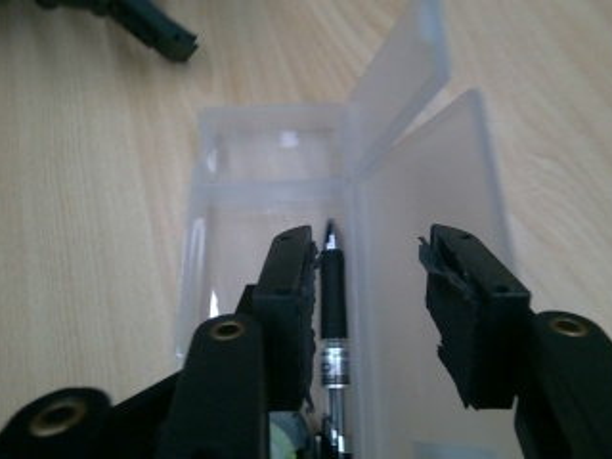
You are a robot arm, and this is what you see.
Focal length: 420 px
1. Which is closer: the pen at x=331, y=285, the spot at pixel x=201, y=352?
the spot at pixel x=201, y=352
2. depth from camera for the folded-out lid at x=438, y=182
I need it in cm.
about 20.2 cm
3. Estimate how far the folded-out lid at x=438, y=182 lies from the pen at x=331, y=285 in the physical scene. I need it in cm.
about 7.5 cm
